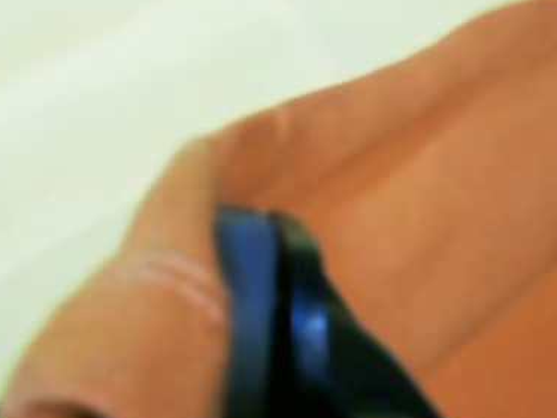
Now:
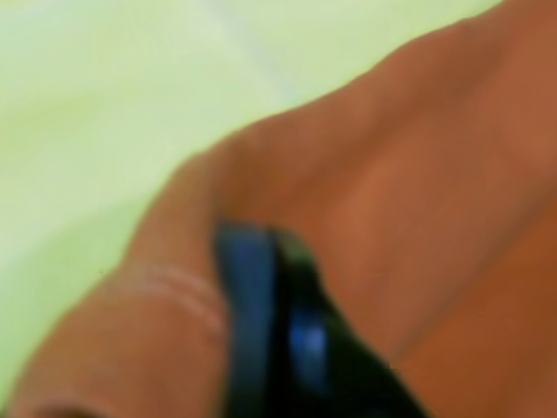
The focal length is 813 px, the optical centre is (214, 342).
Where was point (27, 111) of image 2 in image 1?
[119, 135]
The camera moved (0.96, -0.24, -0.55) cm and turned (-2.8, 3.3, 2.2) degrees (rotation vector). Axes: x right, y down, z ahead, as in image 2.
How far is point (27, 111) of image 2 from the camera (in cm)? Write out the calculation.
Same point in image 1: (119, 135)
Lens distortion: small
Without the rotation = (119, 135) rotated by (2.8, -3.3, -2.2) degrees = (61, 95)
Parallax in x = 61 - 27 = 34 px
Pixels from centre = 61 - 214 = -153 px
Depth = (focal length · move right - pixels from centre · move ahead) / parallax = (813 · 0.96 - (-153) · (-0.55)) / 34 = (780.48 - 84.15) / 34 = 696.33 / 34 = 20.5 cm
